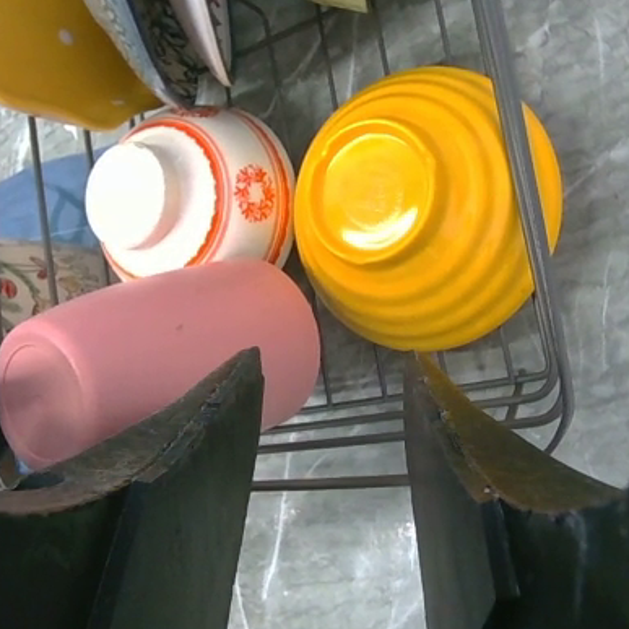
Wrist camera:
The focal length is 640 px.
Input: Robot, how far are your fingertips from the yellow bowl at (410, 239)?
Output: 0.099m
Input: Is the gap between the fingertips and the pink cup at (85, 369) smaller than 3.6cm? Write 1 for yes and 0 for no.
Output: 0
